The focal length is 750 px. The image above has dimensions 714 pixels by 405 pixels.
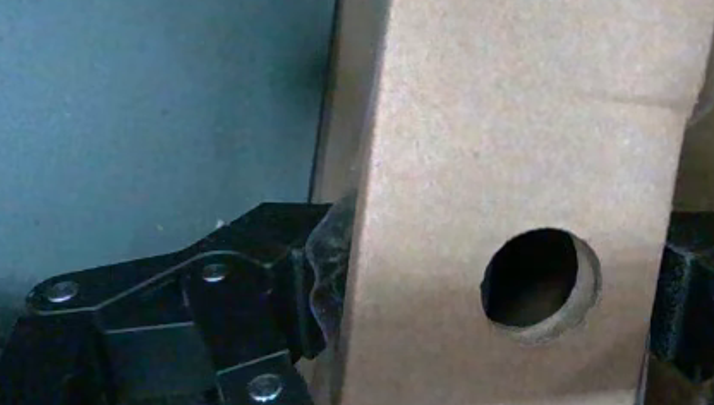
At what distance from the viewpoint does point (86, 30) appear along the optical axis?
249 millimetres

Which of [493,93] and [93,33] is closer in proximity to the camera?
[493,93]

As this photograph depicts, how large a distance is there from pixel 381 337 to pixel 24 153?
0.19m

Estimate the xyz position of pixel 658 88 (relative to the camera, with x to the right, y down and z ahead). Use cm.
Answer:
(4.7, -1.8, 11.2)

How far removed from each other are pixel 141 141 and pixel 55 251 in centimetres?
5.0

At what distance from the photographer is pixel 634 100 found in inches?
4.42

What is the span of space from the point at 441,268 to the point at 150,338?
0.04 m

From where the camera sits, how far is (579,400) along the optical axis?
0.408 feet

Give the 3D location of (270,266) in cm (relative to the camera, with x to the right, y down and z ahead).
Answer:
(-1.3, 1.0, 11.9)

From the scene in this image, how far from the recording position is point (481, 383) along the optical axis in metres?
0.12

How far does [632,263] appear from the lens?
11.9 cm

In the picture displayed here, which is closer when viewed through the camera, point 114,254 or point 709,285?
point 709,285

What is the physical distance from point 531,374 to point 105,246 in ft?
0.64

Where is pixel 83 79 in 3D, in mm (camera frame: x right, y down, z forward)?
(-89, -41, 255)

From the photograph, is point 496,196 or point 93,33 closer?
point 496,196

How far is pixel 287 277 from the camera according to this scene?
12.3cm

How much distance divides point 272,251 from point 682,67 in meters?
0.07

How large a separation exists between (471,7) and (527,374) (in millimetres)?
60

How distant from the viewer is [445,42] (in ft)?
0.35

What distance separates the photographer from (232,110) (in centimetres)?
26.5

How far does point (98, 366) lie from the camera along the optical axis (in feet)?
0.35
